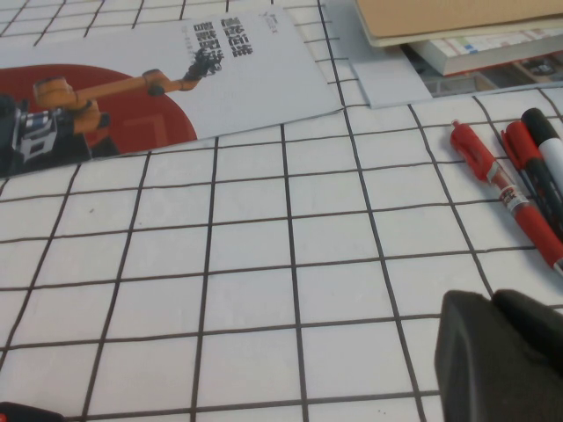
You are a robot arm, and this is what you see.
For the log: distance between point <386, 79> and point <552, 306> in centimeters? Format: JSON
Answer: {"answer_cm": 23.7}
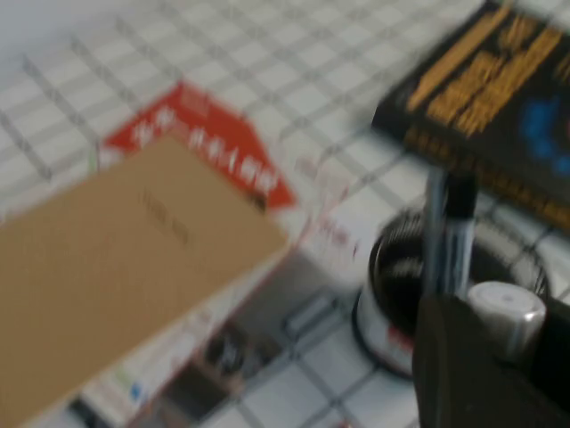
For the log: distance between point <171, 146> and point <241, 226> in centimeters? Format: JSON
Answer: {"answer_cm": 8.2}
